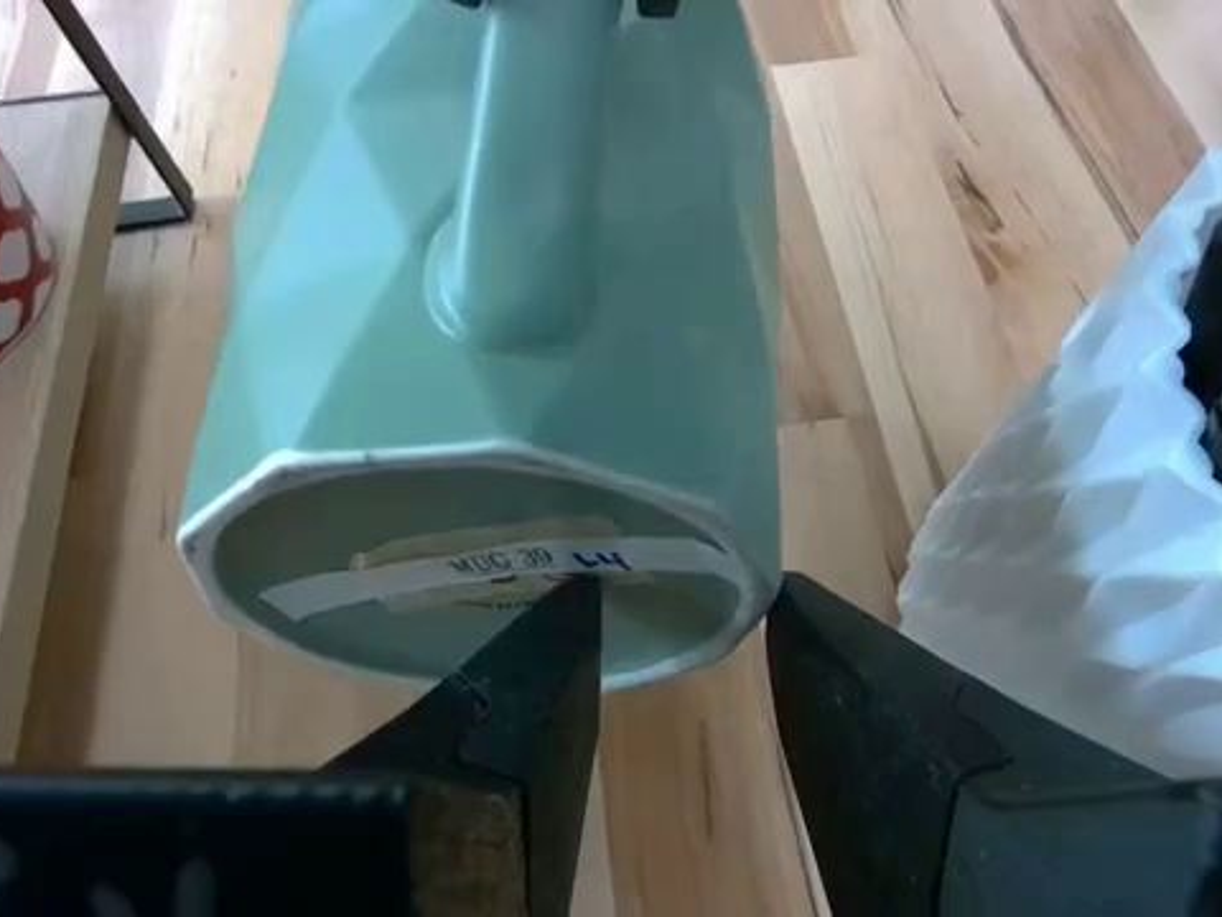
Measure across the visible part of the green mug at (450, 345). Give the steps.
Physical size ≈ 6.2 cm
Edge pixels: (225, 345), (772, 345)
Size in pixels = 772 - 225 = 547 px
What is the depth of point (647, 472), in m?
0.081
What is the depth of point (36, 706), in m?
0.206
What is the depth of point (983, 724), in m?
0.065
